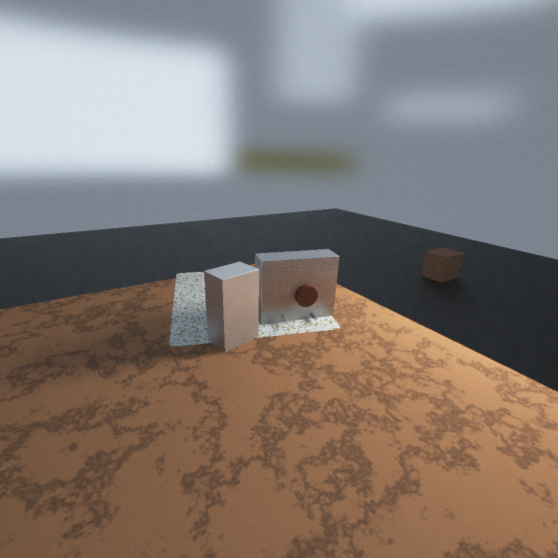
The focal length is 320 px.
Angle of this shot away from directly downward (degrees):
68
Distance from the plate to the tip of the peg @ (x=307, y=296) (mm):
14
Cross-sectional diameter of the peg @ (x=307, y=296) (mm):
54
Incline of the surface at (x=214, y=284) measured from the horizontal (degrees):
90
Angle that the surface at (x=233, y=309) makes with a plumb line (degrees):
0
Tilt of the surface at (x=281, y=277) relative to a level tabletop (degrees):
90
